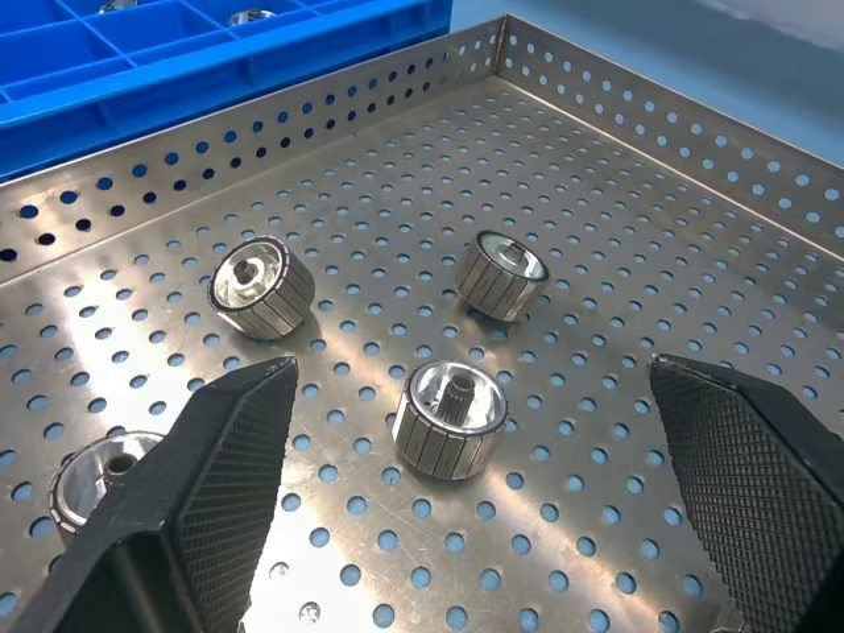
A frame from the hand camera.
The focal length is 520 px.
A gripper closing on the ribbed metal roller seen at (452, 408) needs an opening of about 0.03 m.
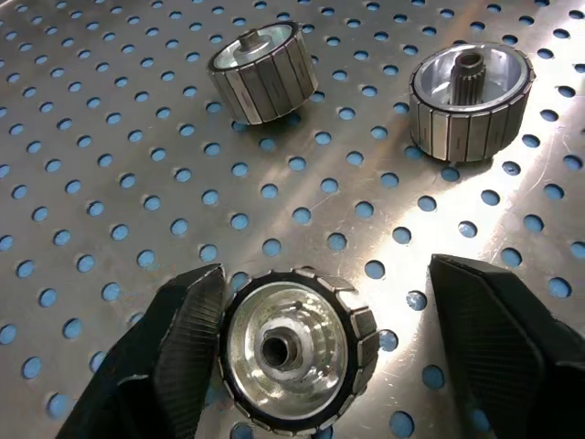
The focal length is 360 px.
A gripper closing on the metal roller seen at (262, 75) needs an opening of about 0.03 m.
